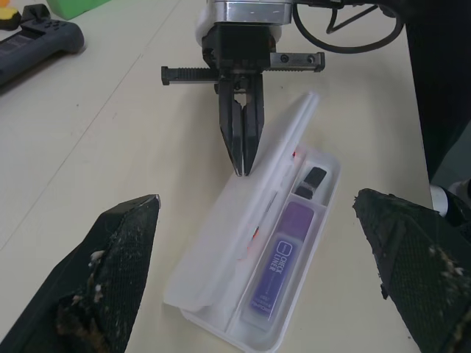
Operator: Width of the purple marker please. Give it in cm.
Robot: 2.2
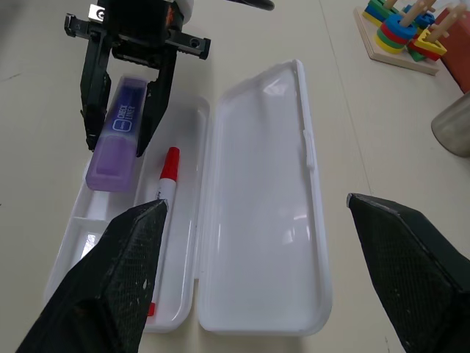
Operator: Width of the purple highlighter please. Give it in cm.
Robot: 2.4
